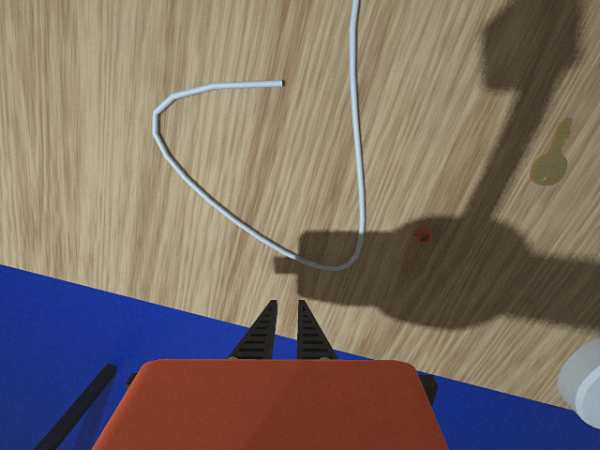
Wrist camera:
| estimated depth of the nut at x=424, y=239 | 19.6 cm |
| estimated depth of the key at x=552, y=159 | 17.4 cm |
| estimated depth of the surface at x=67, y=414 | 101.1 cm |
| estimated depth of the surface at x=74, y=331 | 117.0 cm |
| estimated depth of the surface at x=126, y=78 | 17.1 cm |
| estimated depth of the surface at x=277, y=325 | 23.0 cm |
